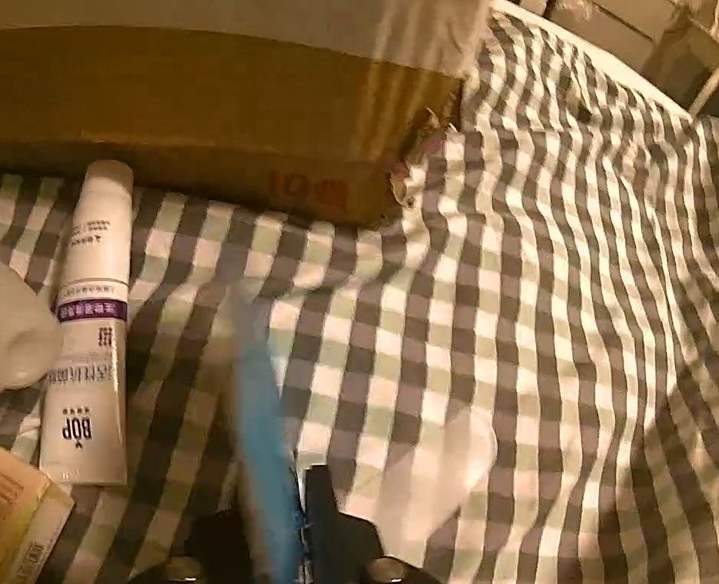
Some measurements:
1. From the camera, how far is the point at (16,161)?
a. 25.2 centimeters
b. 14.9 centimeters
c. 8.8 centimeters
b
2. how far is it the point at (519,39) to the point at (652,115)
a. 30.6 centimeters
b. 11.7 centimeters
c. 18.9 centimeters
b
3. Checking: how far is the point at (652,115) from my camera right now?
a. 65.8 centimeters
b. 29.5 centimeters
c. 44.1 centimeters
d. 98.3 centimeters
b
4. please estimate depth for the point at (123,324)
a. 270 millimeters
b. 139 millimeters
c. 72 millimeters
b
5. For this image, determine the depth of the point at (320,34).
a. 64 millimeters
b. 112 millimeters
b
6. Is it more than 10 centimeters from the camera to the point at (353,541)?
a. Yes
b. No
b
